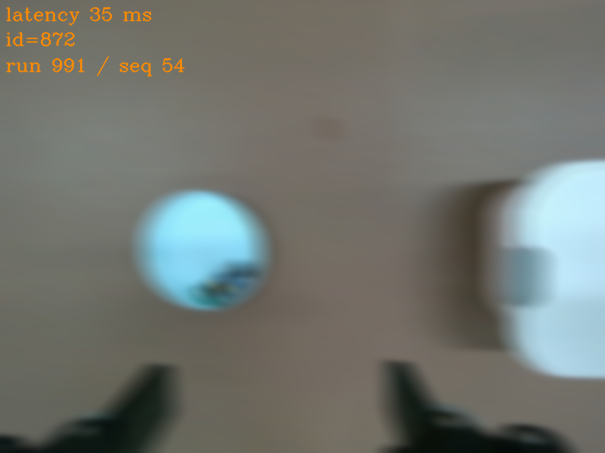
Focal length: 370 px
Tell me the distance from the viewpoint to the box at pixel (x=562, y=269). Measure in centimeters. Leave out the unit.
38.0
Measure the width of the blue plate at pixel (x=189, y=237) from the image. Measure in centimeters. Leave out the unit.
18.7
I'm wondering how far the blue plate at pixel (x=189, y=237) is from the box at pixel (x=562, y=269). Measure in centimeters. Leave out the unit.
49.6
